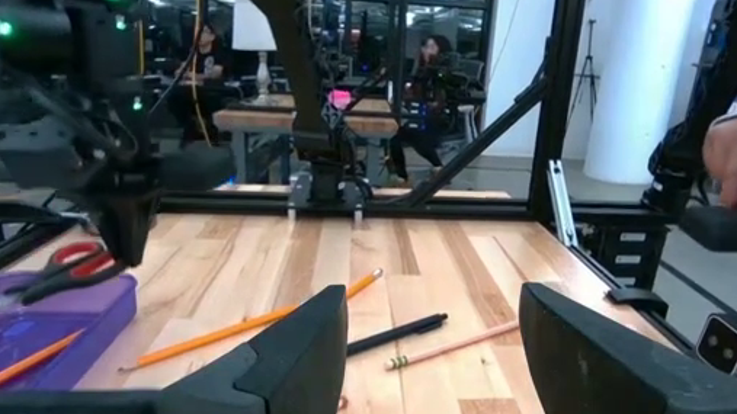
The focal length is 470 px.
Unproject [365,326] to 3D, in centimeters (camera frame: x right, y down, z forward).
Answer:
(-0.3, 11.9, 46.7)

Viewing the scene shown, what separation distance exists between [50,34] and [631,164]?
14.371ft

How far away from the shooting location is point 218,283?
54.5 cm

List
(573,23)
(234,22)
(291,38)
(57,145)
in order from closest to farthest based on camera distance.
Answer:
(57,145) → (291,38) → (573,23) → (234,22)

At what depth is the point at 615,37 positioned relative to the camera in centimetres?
391.1

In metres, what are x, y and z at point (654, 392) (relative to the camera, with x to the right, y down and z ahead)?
(0.037, 0.024, 0.058)

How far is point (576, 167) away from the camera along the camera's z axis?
432.0 centimetres

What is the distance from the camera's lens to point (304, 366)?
7.1cm

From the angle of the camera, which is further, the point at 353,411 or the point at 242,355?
the point at 353,411

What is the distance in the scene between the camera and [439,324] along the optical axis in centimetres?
46.8

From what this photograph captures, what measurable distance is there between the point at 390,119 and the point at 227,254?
62.58 inches

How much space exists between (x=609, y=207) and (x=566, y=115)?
206mm

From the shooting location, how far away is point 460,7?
4.21 metres

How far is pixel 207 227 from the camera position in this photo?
0.72 metres

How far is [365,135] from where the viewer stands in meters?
2.11

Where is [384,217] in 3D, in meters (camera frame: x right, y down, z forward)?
(0.028, 0.018, 0.796)

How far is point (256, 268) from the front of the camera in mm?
591

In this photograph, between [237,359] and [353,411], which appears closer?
[237,359]

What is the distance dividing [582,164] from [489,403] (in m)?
4.47

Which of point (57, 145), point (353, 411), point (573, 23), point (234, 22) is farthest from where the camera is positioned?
point (234, 22)

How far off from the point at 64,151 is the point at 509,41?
4331 mm

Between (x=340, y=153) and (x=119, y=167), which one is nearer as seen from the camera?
(x=119, y=167)

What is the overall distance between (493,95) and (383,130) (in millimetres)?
2471
